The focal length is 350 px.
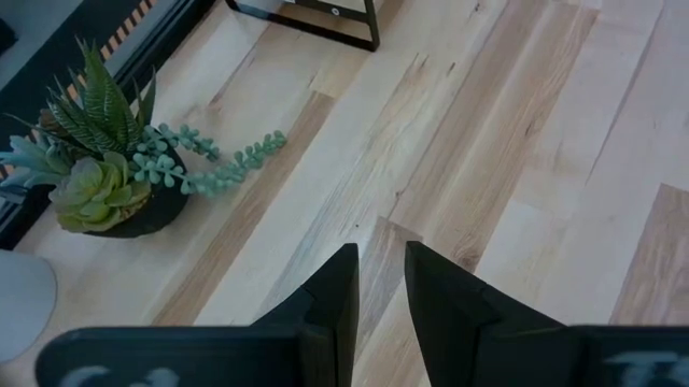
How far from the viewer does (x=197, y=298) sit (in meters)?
0.295

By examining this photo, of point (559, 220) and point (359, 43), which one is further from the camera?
point (359, 43)

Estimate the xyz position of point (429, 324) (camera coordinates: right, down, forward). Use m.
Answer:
(0.019, 0.030, 0.082)

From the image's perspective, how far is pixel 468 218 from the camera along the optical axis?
27.1 centimetres

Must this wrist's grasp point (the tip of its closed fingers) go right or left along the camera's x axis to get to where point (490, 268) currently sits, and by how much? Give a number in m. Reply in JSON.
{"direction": "right", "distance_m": 0.094}

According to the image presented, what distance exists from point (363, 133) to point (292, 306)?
266 mm

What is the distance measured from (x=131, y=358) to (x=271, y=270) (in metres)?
0.261

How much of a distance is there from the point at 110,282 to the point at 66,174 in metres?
0.107

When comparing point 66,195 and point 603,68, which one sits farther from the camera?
point 603,68

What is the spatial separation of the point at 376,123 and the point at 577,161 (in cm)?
16.6

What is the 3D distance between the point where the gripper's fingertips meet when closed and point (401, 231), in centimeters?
17.3

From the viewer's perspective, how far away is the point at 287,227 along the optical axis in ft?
0.987

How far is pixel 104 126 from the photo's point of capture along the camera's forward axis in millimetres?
258

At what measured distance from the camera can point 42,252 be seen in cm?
34.7

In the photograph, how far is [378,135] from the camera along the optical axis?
31.4 cm

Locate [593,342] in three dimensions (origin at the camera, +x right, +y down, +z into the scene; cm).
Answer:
(2.5, 1.5, 3.5)

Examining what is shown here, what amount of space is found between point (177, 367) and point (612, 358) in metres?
0.045

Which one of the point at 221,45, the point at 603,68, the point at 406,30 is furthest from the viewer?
the point at 221,45

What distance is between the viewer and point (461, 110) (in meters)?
0.306

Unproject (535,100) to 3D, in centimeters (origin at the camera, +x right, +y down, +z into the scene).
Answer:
(16.0, -8.2, 29.4)

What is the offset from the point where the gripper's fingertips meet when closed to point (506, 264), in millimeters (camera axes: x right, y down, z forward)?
(106, 31, 144)

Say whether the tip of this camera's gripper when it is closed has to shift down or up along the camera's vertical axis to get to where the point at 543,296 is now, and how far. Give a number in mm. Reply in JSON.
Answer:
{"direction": "down", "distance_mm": 50}

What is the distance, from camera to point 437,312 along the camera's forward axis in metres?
0.076

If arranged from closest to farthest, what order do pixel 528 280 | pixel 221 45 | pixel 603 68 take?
pixel 528 280
pixel 603 68
pixel 221 45

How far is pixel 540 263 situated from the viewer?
24.9 centimetres

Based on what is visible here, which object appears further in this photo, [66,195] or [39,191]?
[39,191]

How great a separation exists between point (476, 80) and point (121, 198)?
312mm
